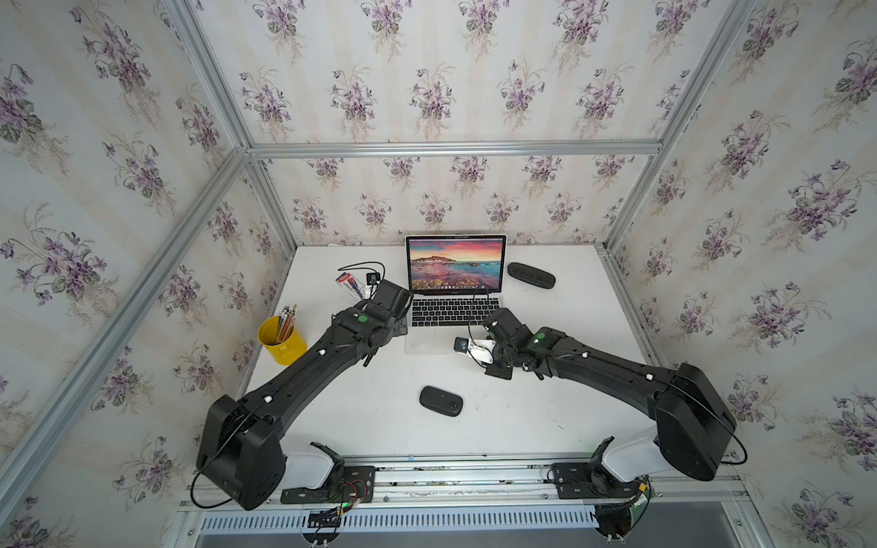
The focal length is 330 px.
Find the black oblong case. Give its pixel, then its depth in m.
(536, 276), 1.103 m
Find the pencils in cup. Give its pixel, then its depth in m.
(288, 313), 0.837 m
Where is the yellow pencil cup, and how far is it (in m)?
(266, 330), 0.894 m
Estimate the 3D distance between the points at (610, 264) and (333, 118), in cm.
105.2
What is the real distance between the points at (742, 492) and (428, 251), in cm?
94.6
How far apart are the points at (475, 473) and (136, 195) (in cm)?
90.8
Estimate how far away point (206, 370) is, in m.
0.820
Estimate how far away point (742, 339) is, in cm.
77.3
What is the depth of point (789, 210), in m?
0.676
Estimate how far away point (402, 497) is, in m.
0.737
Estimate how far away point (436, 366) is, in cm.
94.3
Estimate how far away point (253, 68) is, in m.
0.819
